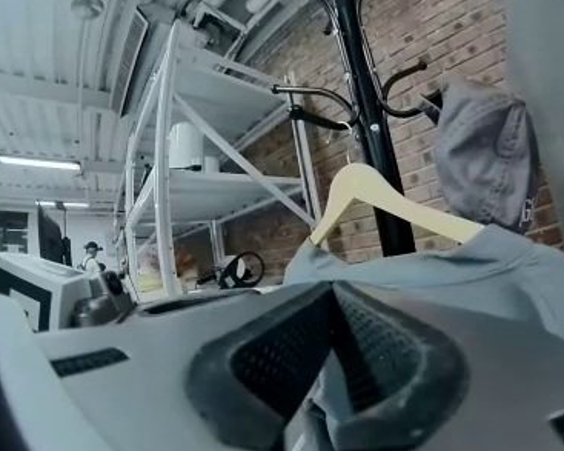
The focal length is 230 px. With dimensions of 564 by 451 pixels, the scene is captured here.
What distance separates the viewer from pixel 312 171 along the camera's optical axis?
3.229ft

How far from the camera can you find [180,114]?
1.041 meters

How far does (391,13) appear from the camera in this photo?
642 mm

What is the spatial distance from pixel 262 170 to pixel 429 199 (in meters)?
0.975

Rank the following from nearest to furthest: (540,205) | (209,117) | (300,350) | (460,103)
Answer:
1. (300,350)
2. (460,103)
3. (540,205)
4. (209,117)

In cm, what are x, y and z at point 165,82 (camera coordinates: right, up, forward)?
(-38.9, 42.2, 62.7)

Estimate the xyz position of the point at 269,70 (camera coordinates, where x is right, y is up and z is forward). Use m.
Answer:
(-0.115, 0.972, 1.281)

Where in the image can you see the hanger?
(363, 185)

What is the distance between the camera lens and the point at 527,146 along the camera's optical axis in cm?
14.7

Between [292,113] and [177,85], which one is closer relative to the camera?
[292,113]

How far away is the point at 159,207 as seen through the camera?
60.3 cm

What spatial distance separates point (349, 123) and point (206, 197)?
0.829 metres

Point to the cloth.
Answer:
(325,380)

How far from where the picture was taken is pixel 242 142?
1.412 meters

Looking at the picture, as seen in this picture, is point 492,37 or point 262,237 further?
point 262,237

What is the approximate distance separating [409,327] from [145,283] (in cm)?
174.3

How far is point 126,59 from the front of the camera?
1.370 meters

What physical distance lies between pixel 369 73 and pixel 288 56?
1163mm

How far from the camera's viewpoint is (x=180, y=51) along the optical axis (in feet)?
2.236
